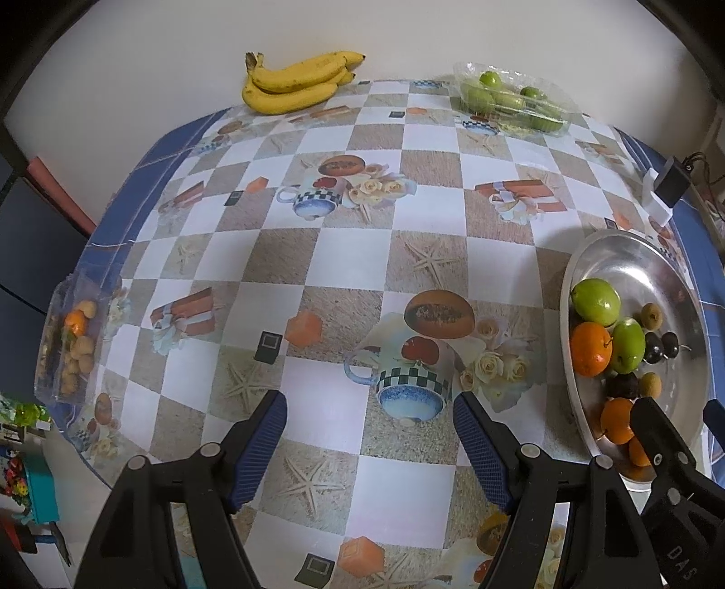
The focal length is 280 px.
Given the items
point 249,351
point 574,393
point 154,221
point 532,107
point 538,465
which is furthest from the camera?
point 154,221

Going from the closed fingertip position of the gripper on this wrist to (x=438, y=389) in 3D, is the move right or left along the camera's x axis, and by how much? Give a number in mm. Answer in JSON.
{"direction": "right", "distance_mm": 50}

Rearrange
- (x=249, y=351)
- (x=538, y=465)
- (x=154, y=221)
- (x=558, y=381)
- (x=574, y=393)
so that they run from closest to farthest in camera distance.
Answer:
(x=538, y=465), (x=574, y=393), (x=558, y=381), (x=249, y=351), (x=154, y=221)

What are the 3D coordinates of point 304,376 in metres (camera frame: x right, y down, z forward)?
(-0.047, 0.042, 0.200)

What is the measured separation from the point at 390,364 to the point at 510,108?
1.241 ft

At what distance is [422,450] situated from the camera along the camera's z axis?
172 mm

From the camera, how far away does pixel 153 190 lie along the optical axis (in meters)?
0.348

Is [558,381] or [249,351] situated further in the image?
[249,351]

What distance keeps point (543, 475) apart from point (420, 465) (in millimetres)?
123

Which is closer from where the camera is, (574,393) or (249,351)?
(574,393)

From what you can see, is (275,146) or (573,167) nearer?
(573,167)

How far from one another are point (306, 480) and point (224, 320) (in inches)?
6.02

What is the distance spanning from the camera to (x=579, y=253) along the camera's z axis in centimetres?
17.4

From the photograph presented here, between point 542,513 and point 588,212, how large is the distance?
317 millimetres

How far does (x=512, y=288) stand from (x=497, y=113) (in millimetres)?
289

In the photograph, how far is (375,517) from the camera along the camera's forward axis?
0.511ft

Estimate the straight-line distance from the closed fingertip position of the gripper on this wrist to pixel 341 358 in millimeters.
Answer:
74

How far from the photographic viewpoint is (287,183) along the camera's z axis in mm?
282

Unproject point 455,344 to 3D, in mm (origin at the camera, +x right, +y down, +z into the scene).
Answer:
(64, 18, 195)

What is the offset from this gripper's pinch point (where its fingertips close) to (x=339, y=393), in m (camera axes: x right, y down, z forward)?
(-0.020, 0.018, 0.062)

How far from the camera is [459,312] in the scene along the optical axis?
204 millimetres

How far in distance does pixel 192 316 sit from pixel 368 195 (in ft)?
0.692

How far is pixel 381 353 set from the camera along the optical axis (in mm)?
199

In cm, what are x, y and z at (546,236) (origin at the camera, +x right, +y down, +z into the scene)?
(17.0, -7.9, 21.8)

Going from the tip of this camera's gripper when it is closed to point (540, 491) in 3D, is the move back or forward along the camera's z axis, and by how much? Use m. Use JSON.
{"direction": "back", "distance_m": 0.078}

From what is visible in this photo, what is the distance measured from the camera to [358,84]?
375mm

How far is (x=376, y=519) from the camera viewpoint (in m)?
0.155
